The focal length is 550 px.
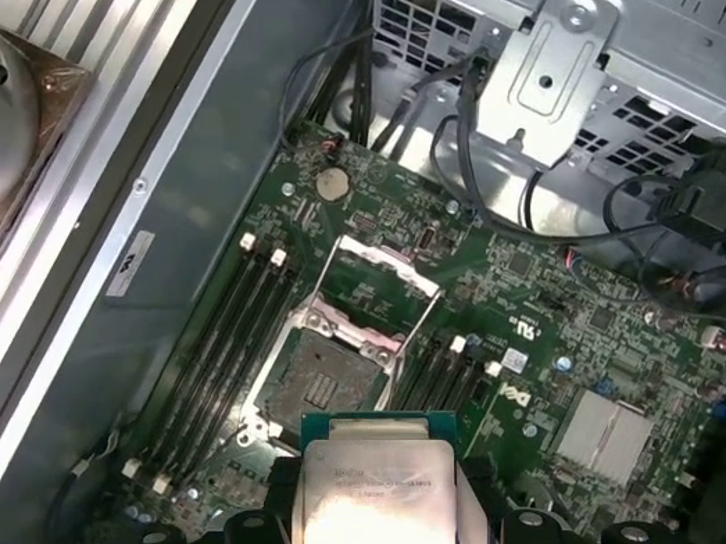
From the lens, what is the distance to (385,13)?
0.30 meters

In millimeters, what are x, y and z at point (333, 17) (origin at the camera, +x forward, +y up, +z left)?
(322, 150, 17)

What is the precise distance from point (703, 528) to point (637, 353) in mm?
97

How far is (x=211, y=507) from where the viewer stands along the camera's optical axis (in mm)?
324

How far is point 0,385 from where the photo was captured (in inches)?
7.15

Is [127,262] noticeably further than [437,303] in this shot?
No

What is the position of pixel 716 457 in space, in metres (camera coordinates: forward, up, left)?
(0.326, -0.109, -0.208)

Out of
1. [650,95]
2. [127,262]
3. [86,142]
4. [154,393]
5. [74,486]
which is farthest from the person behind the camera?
[86,142]

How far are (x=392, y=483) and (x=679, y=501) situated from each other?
256 millimetres

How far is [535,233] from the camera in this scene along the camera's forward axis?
33.0 centimetres

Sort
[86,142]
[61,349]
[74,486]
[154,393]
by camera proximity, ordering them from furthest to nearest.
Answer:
[86,142]
[154,393]
[74,486]
[61,349]

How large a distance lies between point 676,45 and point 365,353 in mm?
223

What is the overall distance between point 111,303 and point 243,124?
10.0cm

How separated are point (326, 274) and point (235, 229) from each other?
6.2 centimetres

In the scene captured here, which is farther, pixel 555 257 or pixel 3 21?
pixel 3 21

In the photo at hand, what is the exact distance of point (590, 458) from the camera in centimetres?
31.7

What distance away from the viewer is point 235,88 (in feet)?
0.72

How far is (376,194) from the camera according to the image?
0.34m

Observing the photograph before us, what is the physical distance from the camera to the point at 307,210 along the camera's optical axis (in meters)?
0.34

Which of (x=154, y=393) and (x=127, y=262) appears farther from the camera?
(x=154, y=393)

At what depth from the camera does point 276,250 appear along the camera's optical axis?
31.7 cm

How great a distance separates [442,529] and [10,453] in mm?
144

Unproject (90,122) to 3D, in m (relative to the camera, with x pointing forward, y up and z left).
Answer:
(0.364, 0.101, 0.183)
